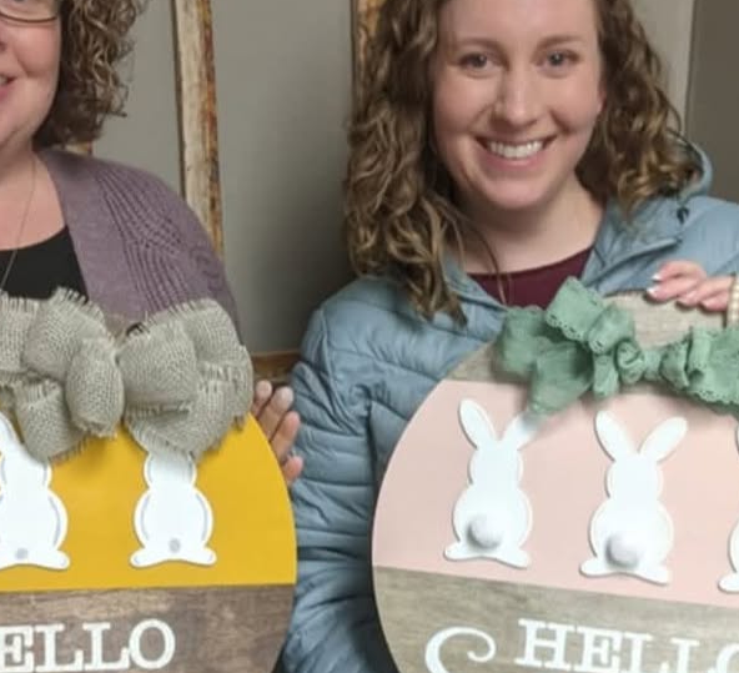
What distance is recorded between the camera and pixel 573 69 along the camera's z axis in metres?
1.11

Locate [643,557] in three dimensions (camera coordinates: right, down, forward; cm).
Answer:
(22, 18, 98)

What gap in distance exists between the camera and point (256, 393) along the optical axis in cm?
106

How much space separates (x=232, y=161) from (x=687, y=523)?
30.4 inches

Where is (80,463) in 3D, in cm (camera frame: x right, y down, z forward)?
(-23, 10, 94)

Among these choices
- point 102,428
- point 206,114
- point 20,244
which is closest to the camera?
point 102,428

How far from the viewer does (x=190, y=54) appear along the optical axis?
1422mm

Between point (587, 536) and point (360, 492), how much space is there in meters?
0.26

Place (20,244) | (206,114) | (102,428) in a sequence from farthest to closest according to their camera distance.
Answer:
1. (206,114)
2. (20,244)
3. (102,428)

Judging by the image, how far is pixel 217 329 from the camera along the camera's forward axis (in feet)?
3.13

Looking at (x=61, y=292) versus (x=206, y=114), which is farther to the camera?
(x=206, y=114)

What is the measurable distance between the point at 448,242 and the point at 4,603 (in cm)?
54

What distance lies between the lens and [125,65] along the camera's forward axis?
1430 mm

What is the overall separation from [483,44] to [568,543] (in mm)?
454

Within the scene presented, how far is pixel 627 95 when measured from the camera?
47.0 inches

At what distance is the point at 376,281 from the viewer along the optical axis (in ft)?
3.95

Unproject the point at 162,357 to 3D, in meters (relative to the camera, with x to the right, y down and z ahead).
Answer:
(-0.16, 0.02, 0.90)

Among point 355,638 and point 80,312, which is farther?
point 355,638

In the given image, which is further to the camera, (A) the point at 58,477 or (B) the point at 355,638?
(B) the point at 355,638

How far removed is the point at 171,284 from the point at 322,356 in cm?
16

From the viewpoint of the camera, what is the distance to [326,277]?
5.21 ft

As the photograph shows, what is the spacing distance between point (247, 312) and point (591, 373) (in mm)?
694

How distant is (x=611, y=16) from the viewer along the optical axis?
3.82 ft
